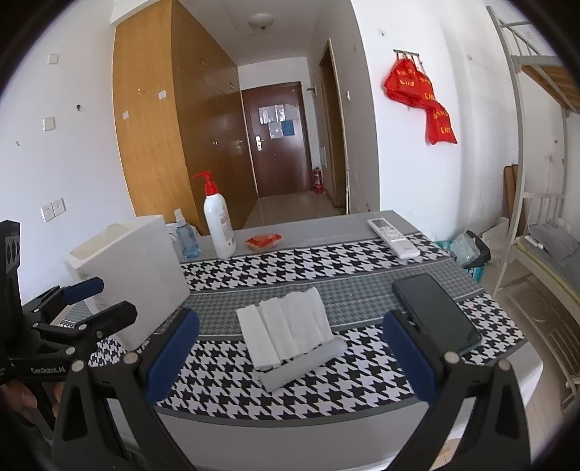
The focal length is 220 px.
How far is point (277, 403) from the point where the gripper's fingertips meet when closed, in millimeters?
146

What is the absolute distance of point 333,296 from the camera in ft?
1.116

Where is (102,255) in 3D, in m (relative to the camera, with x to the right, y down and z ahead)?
(-0.254, 0.011, 0.221)

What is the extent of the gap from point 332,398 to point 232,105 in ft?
11.134

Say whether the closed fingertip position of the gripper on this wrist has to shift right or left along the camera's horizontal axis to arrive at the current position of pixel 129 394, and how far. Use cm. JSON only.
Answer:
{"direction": "left", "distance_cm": 5.1}

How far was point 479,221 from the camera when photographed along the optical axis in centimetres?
143.0

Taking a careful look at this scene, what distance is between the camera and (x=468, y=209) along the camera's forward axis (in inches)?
54.66

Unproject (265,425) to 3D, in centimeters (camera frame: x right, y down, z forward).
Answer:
(-2.5, 18.0, 17.0)

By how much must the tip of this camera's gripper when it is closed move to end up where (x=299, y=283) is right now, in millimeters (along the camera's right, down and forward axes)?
(15, 27, 257)

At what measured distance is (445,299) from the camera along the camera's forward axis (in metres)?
0.264

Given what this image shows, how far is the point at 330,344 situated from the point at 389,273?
191 mm

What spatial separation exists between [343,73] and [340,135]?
1094 mm

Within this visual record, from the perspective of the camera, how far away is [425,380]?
60 mm

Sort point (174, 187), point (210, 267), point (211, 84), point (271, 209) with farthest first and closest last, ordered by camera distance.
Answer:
1. point (271, 209)
2. point (211, 84)
3. point (174, 187)
4. point (210, 267)

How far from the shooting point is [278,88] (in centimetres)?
313.5

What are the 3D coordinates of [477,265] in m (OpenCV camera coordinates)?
(1.315, 0.128, 1.140)

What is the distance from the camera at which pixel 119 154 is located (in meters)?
1.255

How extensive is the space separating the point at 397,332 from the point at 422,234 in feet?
1.556

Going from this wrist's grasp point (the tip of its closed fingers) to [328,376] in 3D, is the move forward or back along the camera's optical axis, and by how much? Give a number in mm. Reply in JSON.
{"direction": "forward", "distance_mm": 89}

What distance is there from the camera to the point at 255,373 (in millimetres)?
232

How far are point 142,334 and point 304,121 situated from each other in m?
3.937

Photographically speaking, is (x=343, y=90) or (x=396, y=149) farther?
(x=343, y=90)

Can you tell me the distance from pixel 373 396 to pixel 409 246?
1.016 ft

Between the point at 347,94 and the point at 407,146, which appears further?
the point at 347,94

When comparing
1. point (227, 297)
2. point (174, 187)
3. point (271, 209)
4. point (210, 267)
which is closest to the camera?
point (227, 297)

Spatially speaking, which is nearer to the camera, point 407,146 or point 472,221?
point 407,146

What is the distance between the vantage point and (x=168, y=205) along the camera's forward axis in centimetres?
148.8
